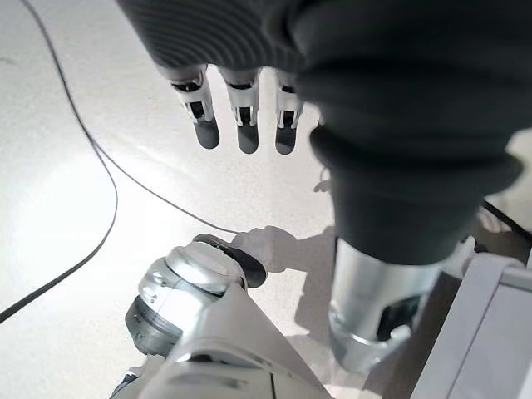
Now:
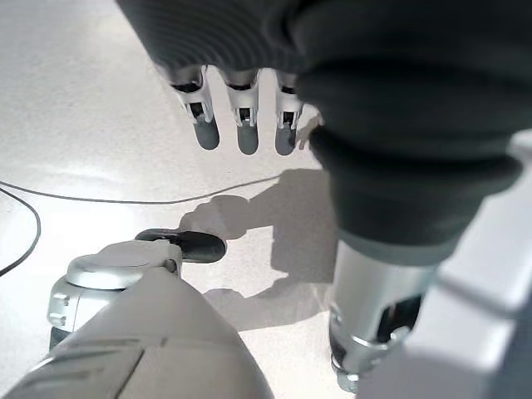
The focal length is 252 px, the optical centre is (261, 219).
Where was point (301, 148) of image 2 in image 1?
hidden
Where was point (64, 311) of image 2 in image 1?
[157, 290]
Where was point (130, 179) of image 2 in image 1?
[209, 186]
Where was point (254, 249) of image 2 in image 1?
[288, 290]
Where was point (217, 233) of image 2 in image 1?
[261, 262]
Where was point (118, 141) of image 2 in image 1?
[213, 153]
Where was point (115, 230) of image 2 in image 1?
[178, 225]
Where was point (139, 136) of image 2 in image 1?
[231, 154]
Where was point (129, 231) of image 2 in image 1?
[189, 230]
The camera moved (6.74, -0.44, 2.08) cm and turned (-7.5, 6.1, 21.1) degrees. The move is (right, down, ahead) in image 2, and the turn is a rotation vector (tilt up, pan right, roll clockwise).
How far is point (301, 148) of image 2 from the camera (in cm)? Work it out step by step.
Same point in image 1: hidden, so can't triangulate
Depth by eye: about 67.4 cm
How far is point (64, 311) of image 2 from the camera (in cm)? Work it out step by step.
Same point in image 1: (157, 290)
Lens distortion: small
Corrected for the turn = (157, 290) rotated by (7.5, -6.1, -21.1) degrees = (157, 296)
Disparity in x = 157 - 64 = 93 px
Pixels from centre = 157 - 261 = -104 px
Depth = (focal length * move right - pixels from centre * move ahead) / disparity = (252 * 6.74 - (-104) * 2.08) / 93 = (1698.48 - (-216.32)) / 93 = 1914.8 / 93 = 20.6 cm
